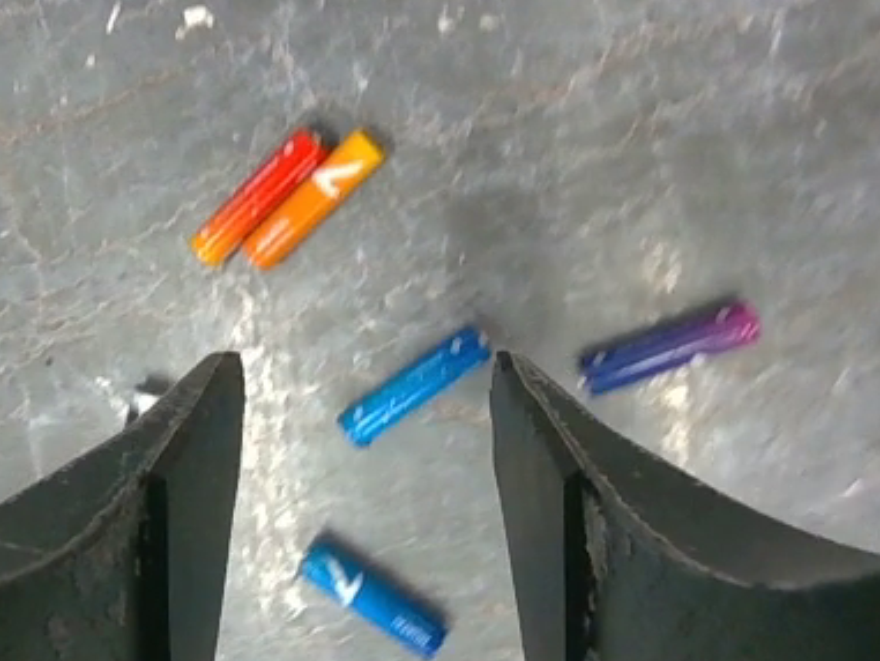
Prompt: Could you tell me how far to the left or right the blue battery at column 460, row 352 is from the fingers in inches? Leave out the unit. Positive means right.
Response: 0.9

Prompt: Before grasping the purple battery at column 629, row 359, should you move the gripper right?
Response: Yes

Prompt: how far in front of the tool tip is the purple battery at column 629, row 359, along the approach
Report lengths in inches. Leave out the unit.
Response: 1.6

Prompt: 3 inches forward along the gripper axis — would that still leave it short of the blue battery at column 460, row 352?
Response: No

